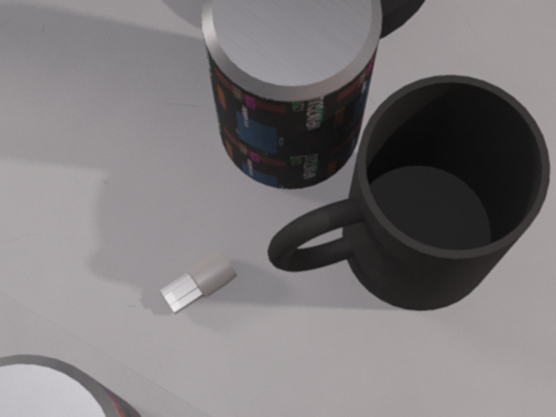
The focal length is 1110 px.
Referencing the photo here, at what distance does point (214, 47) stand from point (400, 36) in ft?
0.511

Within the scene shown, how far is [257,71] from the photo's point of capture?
1.297ft

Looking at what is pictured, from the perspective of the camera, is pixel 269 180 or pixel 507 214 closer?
pixel 507 214

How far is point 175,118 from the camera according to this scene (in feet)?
1.707

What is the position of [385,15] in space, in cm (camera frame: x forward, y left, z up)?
(50.0, -4.8, 8.7)

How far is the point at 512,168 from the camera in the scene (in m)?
0.443

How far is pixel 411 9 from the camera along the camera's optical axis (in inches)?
20.40

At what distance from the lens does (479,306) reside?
0.496 meters

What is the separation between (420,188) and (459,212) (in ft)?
0.067

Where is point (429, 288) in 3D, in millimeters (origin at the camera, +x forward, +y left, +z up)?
(447, -61, -32)

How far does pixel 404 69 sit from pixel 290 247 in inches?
5.64

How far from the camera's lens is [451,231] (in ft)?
1.644

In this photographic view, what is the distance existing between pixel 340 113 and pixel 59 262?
15.7 centimetres

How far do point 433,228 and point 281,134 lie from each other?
0.104 metres

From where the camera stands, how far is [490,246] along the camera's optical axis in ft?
1.291

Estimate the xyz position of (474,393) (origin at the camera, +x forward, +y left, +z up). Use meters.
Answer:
(0.486, -0.086, -0.081)

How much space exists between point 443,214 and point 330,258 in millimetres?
64

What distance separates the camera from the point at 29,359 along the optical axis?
15.08 inches

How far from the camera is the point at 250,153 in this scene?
0.470 meters
